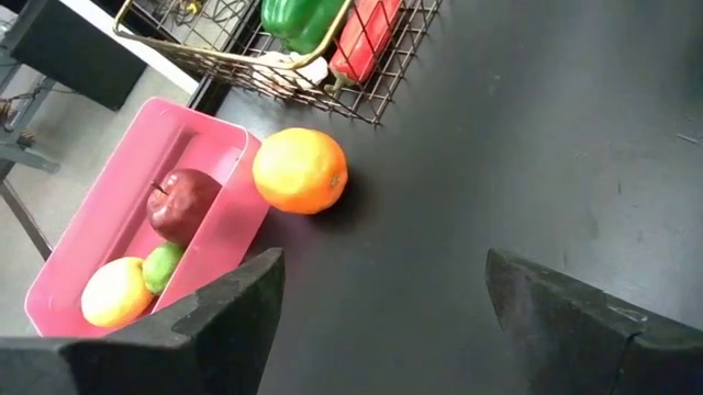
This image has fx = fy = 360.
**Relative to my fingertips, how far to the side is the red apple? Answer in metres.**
0.156 meters to the left

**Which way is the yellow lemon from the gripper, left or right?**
Left

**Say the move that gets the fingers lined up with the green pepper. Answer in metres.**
0.066 meters to the left; 0.102 meters up

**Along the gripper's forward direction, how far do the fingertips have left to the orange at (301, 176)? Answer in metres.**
0.160 meters

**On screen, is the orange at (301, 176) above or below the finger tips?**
Above

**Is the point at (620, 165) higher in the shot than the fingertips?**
Yes

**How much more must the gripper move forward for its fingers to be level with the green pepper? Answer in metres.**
0.279 meters

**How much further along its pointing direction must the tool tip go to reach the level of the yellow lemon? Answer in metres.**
0.183 meters

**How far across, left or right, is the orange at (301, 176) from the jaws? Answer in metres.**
0.050 meters to the left

